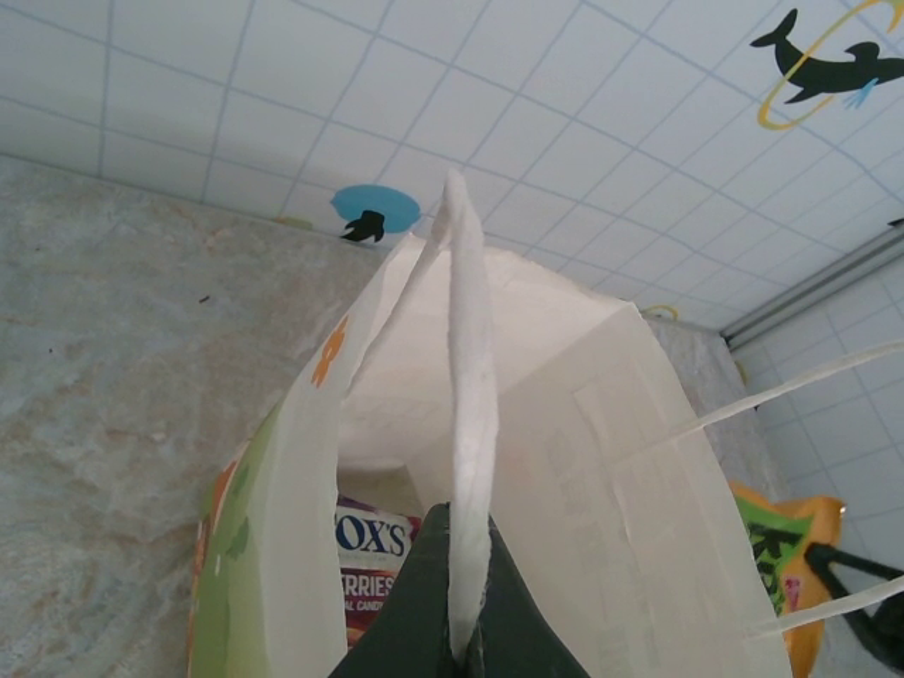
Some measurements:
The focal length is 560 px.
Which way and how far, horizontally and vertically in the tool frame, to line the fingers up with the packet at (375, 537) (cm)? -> 4.7 cm to the left, then 18.2 cm down.
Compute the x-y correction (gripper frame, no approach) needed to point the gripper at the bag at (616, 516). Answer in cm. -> 7.3 cm to the right, then 11.0 cm down.
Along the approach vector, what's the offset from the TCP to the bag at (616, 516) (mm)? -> 114 mm.
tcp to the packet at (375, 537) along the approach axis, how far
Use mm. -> 169 mm.
